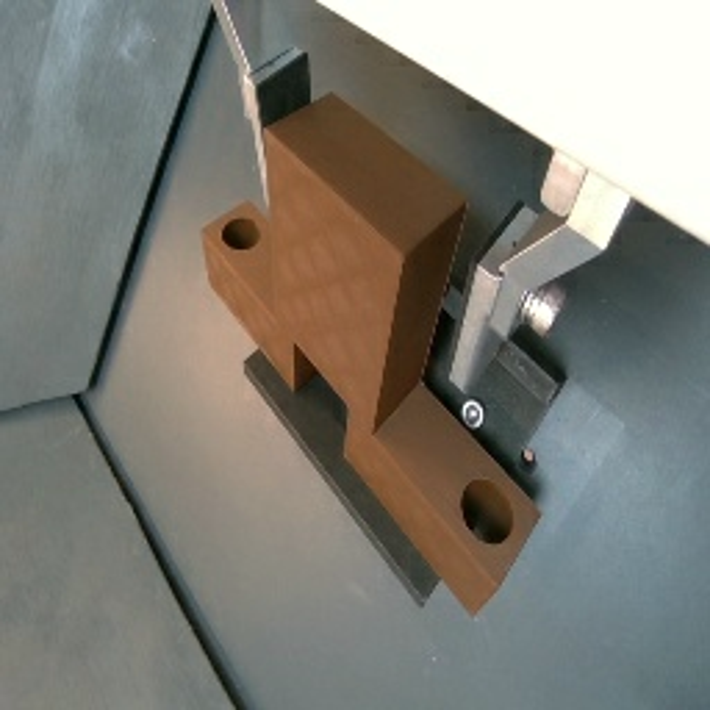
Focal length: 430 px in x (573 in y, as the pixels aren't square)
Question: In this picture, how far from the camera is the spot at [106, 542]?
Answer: 30.7 cm

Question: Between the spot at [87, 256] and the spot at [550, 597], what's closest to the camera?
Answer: the spot at [550, 597]

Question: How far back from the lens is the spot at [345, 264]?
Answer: 13.8 cm

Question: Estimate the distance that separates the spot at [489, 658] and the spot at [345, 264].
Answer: 15.4 cm

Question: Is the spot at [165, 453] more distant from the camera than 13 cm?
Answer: yep

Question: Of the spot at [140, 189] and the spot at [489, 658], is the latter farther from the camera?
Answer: nope

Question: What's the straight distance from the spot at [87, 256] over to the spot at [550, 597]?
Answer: 33.1 cm

